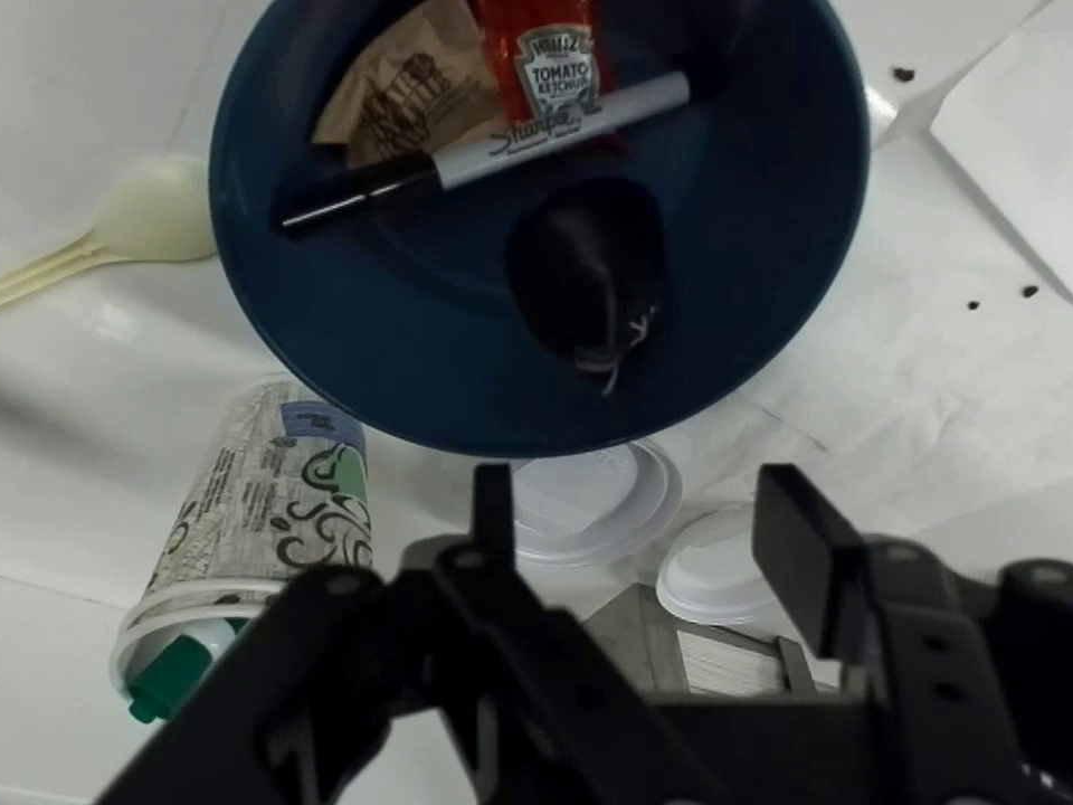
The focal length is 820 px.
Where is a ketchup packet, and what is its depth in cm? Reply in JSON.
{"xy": [542, 35], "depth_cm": 23.9}
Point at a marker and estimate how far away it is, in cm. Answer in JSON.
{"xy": [412, 174], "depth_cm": 23.7}
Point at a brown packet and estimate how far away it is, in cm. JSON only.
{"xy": [412, 102], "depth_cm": 25.4}
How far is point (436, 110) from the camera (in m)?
0.257
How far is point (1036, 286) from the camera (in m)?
0.317
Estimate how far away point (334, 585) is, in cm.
11.5
